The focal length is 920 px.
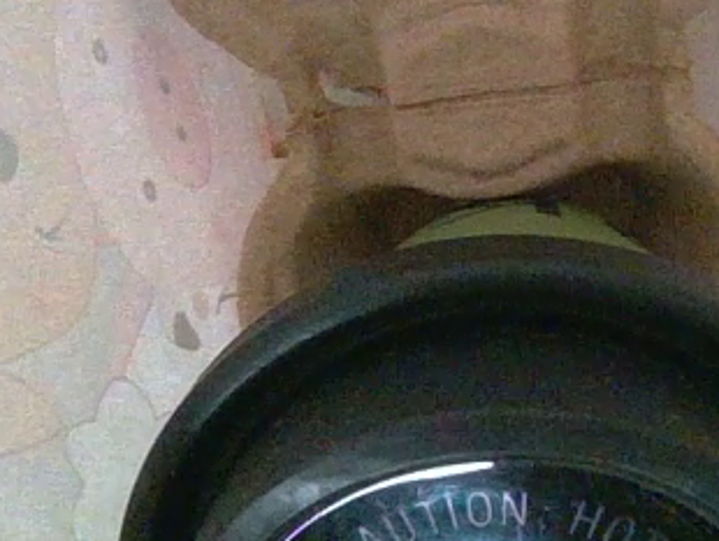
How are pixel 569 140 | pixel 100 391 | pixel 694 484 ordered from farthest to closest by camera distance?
pixel 569 140, pixel 100 391, pixel 694 484

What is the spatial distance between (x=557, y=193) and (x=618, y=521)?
0.349 ft

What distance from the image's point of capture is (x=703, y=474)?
0.208ft

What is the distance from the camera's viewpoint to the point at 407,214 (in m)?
0.179

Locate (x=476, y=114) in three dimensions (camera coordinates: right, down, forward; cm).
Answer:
(2.1, -2.7, 15.9)

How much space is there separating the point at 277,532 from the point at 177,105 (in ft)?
0.369

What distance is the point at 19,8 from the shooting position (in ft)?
0.428

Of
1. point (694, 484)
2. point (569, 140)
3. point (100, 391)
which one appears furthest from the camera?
point (569, 140)

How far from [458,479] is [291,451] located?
0.014 m

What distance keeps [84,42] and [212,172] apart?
0.038 metres

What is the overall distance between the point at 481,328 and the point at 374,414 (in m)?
0.014

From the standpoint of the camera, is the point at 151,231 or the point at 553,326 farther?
the point at 151,231

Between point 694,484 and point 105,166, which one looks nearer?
point 694,484

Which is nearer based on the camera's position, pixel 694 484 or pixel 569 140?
pixel 694 484

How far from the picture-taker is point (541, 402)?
0.222 feet

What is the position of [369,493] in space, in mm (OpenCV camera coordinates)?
(1, 17, 68)

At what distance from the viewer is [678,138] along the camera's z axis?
151 millimetres

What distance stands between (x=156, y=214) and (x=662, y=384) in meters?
0.104

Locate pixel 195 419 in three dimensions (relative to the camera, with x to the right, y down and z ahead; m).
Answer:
(-0.014, 0.013, 0.084)

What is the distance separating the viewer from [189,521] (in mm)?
88

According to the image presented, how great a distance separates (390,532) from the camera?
0.068 metres

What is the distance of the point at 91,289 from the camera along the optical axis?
137mm

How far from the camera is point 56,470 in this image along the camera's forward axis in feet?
0.410
